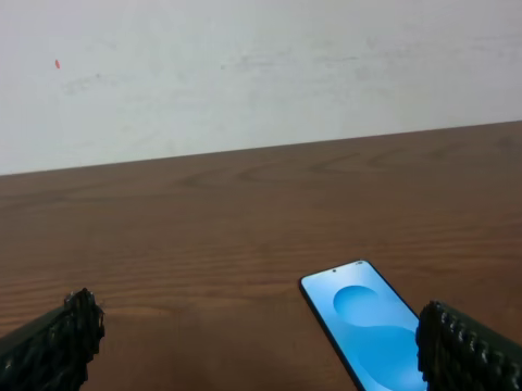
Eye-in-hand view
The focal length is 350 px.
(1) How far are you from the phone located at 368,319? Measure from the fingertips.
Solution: 225 millimetres.
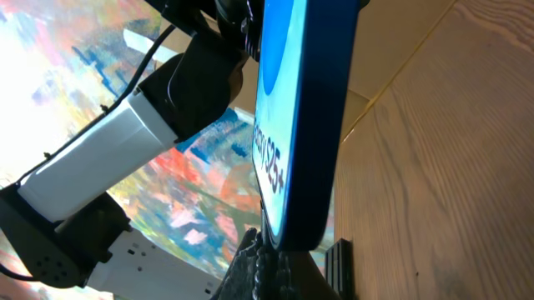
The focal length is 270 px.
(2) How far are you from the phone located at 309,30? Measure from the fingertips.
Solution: 77 millimetres.
